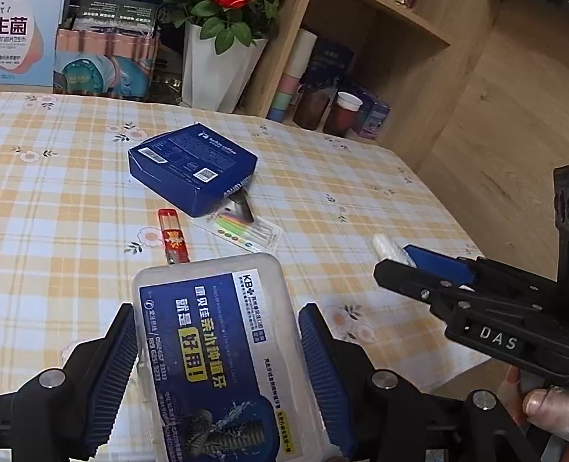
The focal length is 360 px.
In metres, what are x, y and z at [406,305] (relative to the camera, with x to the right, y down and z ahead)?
(0.172, 0.103, 0.470)

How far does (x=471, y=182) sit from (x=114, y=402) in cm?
96.9

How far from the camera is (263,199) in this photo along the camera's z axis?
0.52m

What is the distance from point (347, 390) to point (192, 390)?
0.157 ft

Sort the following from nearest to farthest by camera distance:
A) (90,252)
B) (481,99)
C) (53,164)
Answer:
(90,252) → (53,164) → (481,99)

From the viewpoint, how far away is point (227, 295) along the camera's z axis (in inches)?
4.55

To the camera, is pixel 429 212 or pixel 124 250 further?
pixel 429 212

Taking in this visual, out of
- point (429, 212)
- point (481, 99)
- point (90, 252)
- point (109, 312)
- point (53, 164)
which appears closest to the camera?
point (109, 312)

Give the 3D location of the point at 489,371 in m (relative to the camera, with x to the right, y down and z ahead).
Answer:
(0.535, 0.351, 0.753)

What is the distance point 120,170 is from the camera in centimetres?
43.9

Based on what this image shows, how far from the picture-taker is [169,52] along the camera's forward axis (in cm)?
80.4

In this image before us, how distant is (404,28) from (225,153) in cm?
75.3

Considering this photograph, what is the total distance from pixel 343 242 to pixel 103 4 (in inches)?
27.70

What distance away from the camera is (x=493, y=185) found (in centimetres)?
79.9

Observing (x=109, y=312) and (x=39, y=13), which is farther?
(x=39, y=13)

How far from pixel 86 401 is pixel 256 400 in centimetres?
5.5

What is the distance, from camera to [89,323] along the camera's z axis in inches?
10.70

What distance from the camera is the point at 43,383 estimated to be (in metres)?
0.07

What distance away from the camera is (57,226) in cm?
32.8

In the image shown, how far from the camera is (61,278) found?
288mm

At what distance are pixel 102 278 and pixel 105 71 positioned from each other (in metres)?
0.46

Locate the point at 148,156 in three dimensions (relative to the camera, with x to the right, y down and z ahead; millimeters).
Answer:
(-166, -92, 413)
